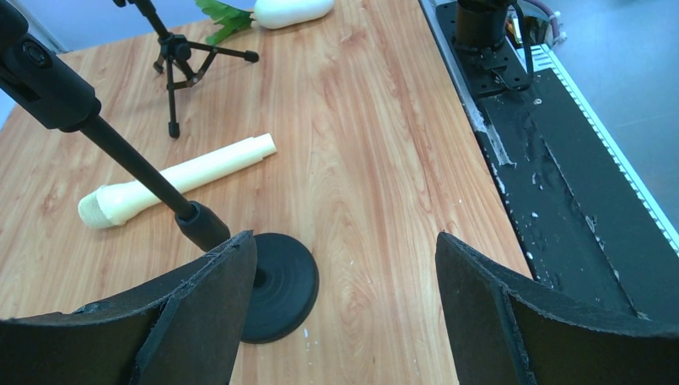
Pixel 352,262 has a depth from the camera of 362 mm.
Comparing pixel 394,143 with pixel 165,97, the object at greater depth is pixel 165,97.
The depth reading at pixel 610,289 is 299 mm.
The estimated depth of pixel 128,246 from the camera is 425 mm.
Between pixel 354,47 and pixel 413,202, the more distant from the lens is pixel 354,47.
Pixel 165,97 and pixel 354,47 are 299 mm apart.
